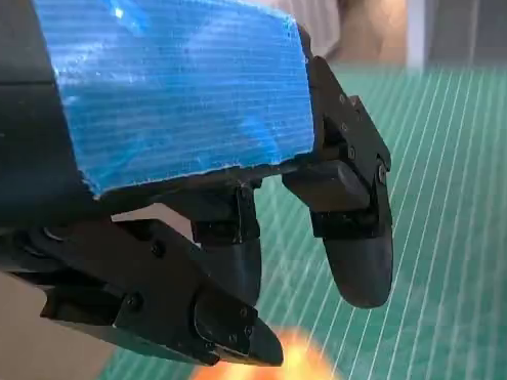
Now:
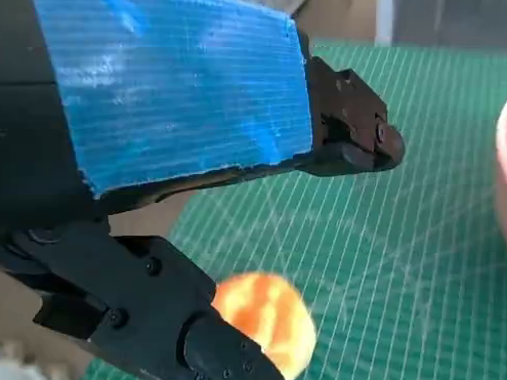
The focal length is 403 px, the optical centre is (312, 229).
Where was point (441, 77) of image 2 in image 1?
[485, 99]
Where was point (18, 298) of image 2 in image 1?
[44, 343]
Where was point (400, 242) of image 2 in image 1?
[444, 295]
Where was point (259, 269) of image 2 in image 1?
hidden
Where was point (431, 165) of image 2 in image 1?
[479, 198]
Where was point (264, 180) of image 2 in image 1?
[277, 219]
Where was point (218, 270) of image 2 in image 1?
hidden
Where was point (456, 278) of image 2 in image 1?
out of view
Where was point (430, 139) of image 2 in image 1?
[476, 168]
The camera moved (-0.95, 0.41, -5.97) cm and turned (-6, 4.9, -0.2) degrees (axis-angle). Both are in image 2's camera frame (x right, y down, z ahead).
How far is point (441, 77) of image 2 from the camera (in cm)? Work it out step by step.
Same point in image 1: (485, 99)
Lens distortion: small
Corrected for the turn = (485, 99) rotated by (6, -4.9, 0.2) degrees = (452, 56)
Disparity in y = 56 − 77 = -21 px
Pixels from centre = 56 − 229 = -173 px
Depth = (focal length × move down − pixels from centre × move ahead) / disparity = (403 × 0.41 − (-173) × (-5.97)) / (-21) = (165.23 − 1032.81) / (-21) = -867.58 / (-21) = 41.3 cm
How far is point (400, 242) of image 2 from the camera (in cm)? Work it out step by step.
Same point in image 1: (444, 295)
Lens distortion: small
Corrected for the turn = (444, 295) rotated by (6, -4.9, 0.2) degrees = (405, 252)
Disparity in y = 252 − 242 = 10 px
Pixels from centre = 252 − 229 = 23 px
Depth = (focal length × move down − pixels from centre × move ahead) / disparity = (403 × 0.41 − 23 × (-5.97)) / 10 = (165.23 − (-137.31)) / 10 = 302.54 / 10 = 30.3 cm
